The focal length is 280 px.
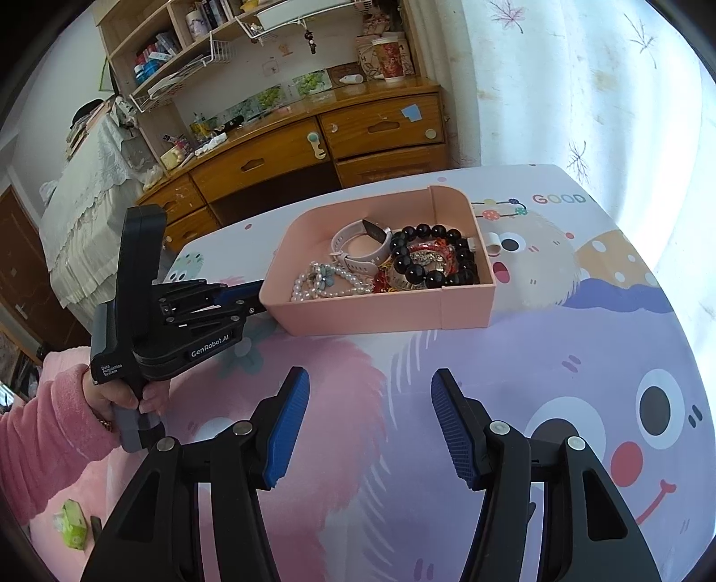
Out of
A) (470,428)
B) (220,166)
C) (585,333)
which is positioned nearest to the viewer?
(470,428)

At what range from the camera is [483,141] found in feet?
1.302

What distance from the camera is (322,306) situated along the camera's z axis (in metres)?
0.196

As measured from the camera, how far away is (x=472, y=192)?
0.307 metres

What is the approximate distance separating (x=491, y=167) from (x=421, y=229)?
0.201 m

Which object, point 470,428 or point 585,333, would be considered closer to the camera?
point 470,428

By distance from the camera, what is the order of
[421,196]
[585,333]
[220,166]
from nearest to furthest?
[585,333] < [421,196] < [220,166]

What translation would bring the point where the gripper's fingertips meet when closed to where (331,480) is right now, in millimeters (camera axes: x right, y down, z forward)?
(-27, 80, 29)

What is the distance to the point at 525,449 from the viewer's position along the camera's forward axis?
0.207ft

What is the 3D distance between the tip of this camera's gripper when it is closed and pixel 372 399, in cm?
6.6

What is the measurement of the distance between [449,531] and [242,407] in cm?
18.7

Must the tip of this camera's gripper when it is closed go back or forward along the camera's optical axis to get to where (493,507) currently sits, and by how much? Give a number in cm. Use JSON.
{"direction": "back", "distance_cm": 8.3}

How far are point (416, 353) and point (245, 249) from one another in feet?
0.926

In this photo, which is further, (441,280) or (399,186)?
(399,186)

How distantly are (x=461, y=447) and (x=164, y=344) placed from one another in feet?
0.570

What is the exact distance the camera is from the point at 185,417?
0.695 feet

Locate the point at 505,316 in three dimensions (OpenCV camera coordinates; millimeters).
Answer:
(107, 7, 201)

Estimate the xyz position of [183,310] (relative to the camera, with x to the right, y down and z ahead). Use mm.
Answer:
(-165, 3, 203)

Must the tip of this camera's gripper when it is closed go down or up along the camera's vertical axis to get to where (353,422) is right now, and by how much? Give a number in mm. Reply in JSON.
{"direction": "down", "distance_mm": 44}

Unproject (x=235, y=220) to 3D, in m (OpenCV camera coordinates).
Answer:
(-0.528, -0.343, 0.947)

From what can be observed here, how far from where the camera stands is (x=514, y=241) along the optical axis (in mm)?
244

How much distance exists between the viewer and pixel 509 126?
340 millimetres

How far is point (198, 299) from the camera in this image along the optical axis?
21.5 cm

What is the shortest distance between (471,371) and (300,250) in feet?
0.656

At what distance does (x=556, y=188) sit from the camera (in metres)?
0.283

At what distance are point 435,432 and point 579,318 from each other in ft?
0.493

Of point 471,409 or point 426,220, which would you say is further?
point 426,220
